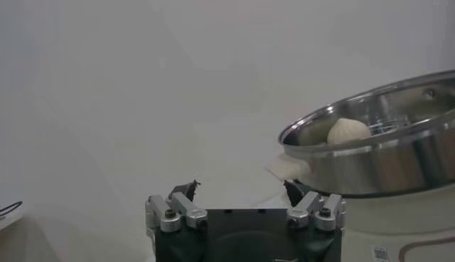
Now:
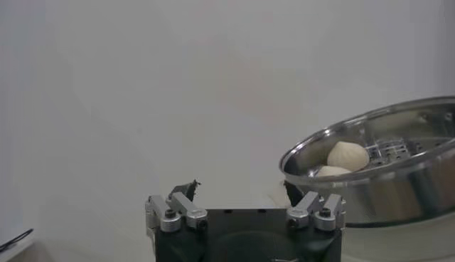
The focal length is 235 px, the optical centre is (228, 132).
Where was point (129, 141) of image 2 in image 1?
[127, 116]
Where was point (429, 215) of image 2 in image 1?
[431, 185]
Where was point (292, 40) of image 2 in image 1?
[297, 16]
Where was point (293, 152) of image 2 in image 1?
[293, 127]
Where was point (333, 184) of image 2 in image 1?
[334, 153]
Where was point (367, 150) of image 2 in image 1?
[370, 128]
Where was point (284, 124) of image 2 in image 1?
[286, 104]
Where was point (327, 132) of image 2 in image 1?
[330, 109]
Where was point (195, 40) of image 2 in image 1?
[196, 13]
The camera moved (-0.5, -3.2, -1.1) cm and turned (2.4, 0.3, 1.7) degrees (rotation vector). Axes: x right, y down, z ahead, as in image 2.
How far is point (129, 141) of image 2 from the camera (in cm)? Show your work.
In image 1: (127, 116)
Lens distortion: small
With the camera's turn undone = (127, 116) rotated by (-2.4, -0.3, -1.7) degrees = (125, 129)
Parallax in y = 129 - 141 = -12 px
Pixels from centre = 129 - 132 = -3 px
Depth = (focal length × move down - pixels from centre × move ahead) / parallax = (235 × (-3.2) - (-3) × (-1.1)) / (-12) = (-752 - 3.3) / (-12) = -755.3 / (-12) = 62.9 cm
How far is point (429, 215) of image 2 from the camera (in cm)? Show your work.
In image 1: (431, 185)
Lens distortion: small
With the camera's turn undone = (431, 185) rotated by (-2.4, -0.3, -1.7) degrees = (432, 189)
Parallax in y = 189 - 215 = -26 px
Pixels from centre = 189 - 132 = 57 px
Depth = (focal length × move down - pixels from centre × move ahead) / parallax = (235 × (-3.2) - 57 × (-1.1)) / (-26) = (-752 - (-62.7)) / (-26) = -689.3 / (-26) = 26.5 cm
